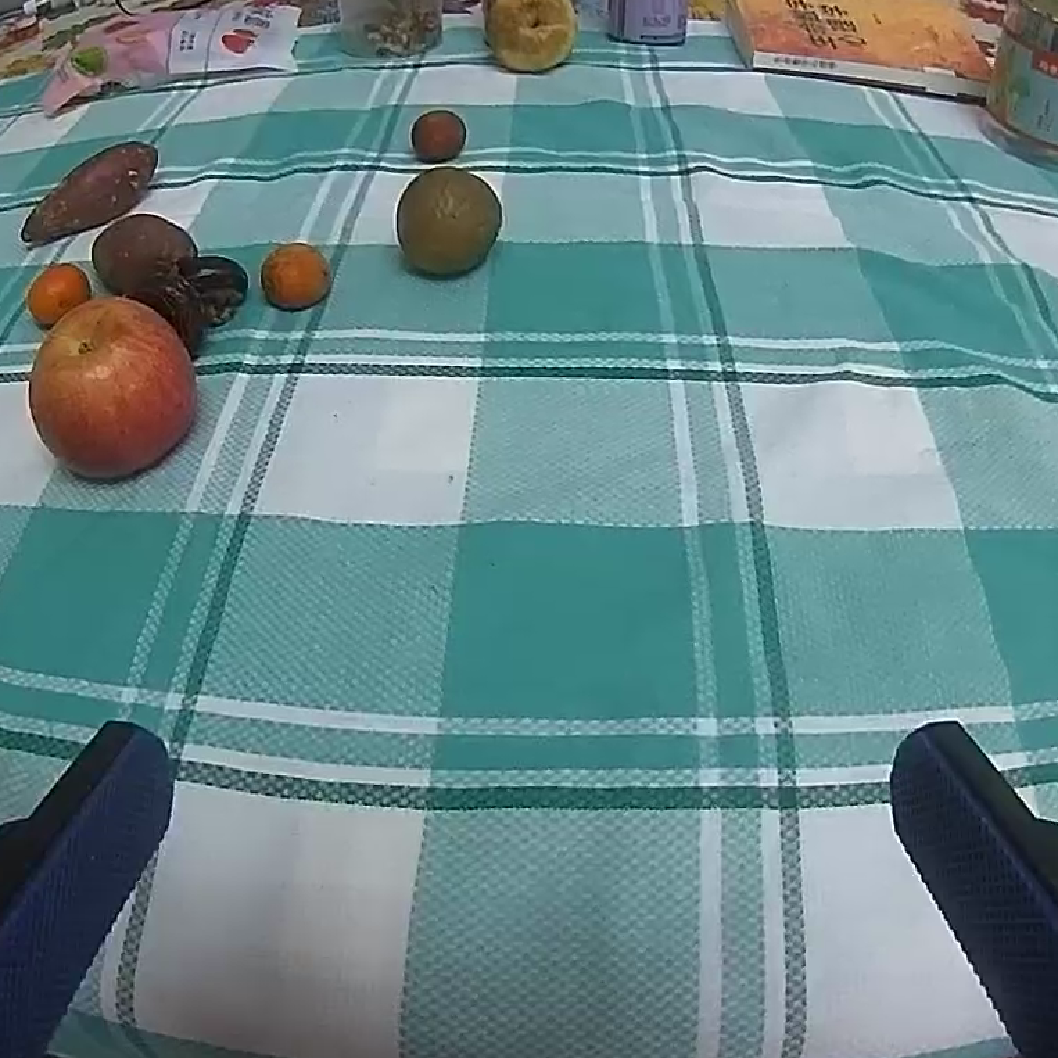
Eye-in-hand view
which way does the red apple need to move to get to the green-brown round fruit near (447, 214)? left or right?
Right

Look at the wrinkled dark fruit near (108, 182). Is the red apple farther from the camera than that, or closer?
Closer

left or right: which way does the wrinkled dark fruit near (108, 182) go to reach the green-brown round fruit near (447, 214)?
Right

